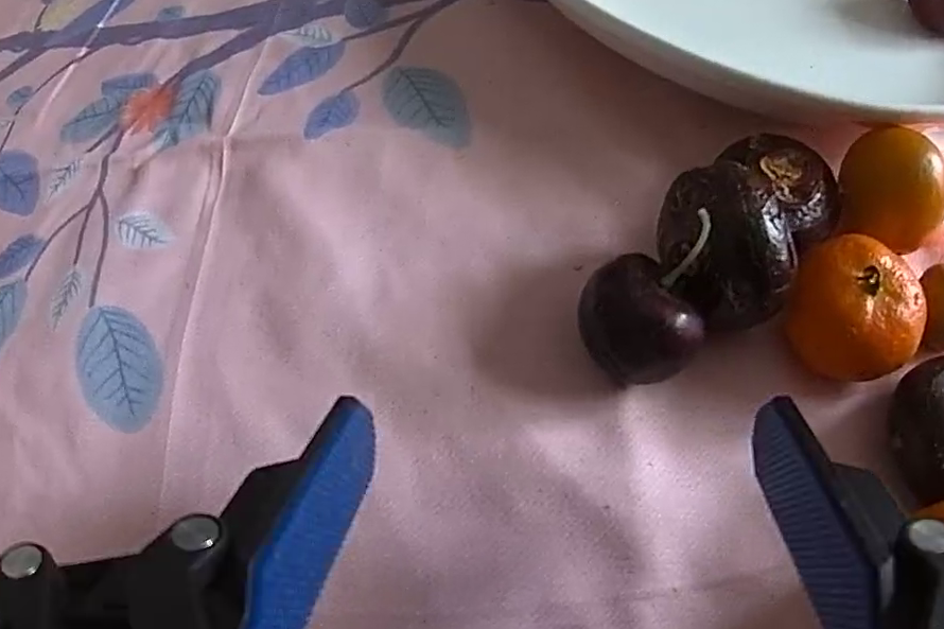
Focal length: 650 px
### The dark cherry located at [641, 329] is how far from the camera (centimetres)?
14.3 cm or so.

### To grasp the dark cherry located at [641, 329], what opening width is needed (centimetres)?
About 3.0 cm.

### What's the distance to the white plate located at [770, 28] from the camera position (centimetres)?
I'd say 23.8 cm.

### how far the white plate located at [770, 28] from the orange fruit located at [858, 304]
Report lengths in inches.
It comes to 5.3 in.

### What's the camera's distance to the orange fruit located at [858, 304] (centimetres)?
The camera is 14.4 cm from the orange fruit located at [858, 304].

